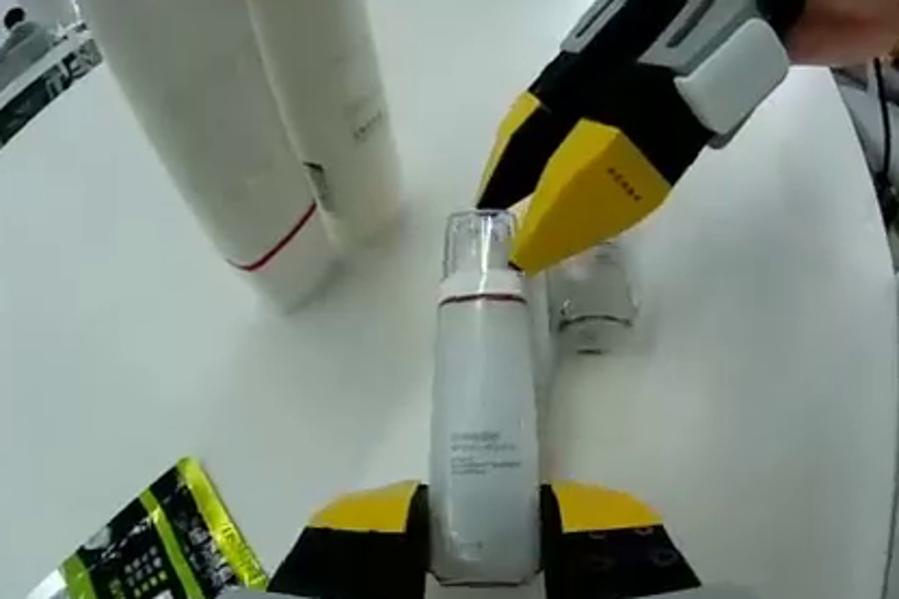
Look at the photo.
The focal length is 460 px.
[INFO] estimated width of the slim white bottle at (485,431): 26 mm
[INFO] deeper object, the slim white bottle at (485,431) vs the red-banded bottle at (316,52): the red-banded bottle
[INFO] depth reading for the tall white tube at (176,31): 89 mm
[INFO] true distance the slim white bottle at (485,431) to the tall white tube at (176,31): 132 mm
